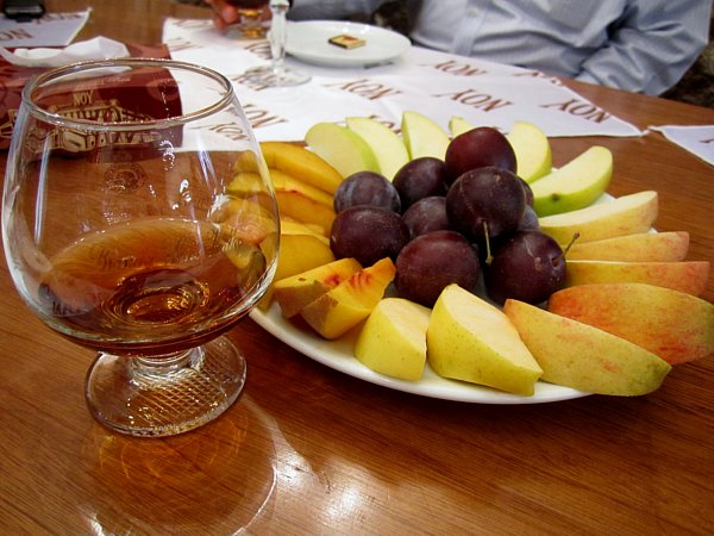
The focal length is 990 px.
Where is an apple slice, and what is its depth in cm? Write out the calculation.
Position in the image: (586, 354)
Endpoints: (503, 311), (659, 385)
Size in pixels = √((659 - 503)² + (385 - 311)²) = 173 px
Actual size ≈ 7.9 cm
Depth = focal length · actual size / size in pixels = 990 · 7.9 / 173 = 45.2 cm
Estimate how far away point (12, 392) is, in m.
0.469
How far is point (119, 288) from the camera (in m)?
0.451
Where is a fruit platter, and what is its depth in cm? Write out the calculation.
Position in the image: (475, 265)
Endpoints: (232, 193), (711, 318)
Size in pixels = √((711 - 232)² + (318 - 193)²) = 495 px
Actual size ≈ 24.7 cm
Depth = focal length · actual size / size in pixels = 990 · 24.7 / 495 = 49.4 cm
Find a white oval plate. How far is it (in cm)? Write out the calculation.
Position in the image: (424, 386)
Endpoints: (250, 315), (586, 396)
Size in pixels = √((586 - 250)² + (396 - 315)²) = 346 px
Actual size ≈ 16.1 cm
Depth = focal length · actual size / size in pixels = 990 · 16.1 / 346 = 46.1 cm
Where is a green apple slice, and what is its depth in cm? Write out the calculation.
Position in the image: (605, 219)
Endpoints: (543, 231), (657, 207)
Size in pixels = √((657 - 543)² + (231 - 207)²) = 116 px
Actual size ≈ 6.5 cm
Depth = focal length · actual size / size in pixels = 990 · 6.5 / 116 = 55.5 cm
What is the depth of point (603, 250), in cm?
52.5
